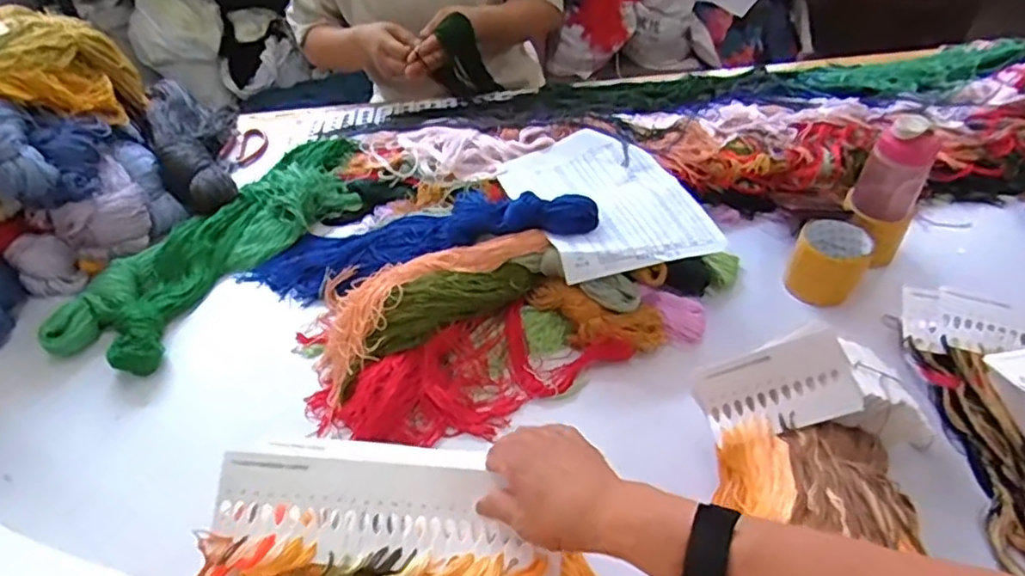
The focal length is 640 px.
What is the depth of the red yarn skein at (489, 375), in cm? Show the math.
Edges: (306, 410), (633, 348)
Actual size ≈ 37.6 cm
Size in pixels = √((633 − 306)² + (410 − 348)²) = 333 px
Distance = focal length × actual size / size in pixels = 640 × 37.6 / 333 = 72.3 cm
